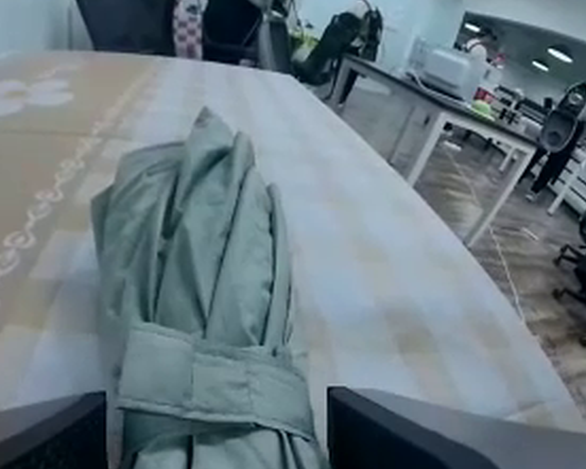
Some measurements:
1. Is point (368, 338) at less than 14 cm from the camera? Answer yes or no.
No.
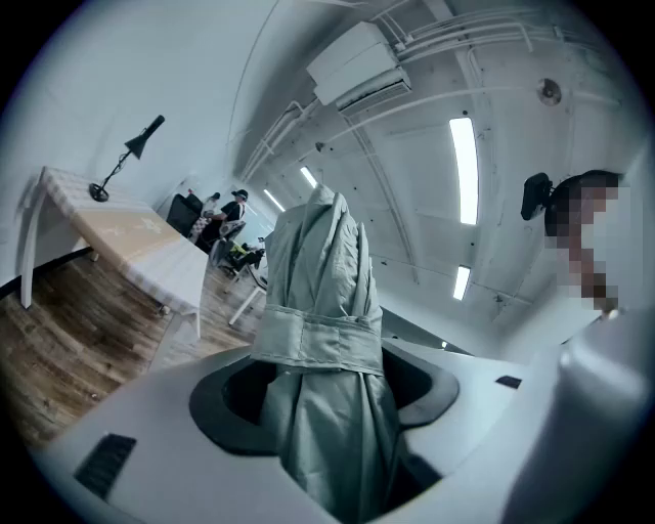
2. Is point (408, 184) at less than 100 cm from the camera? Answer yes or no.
No.
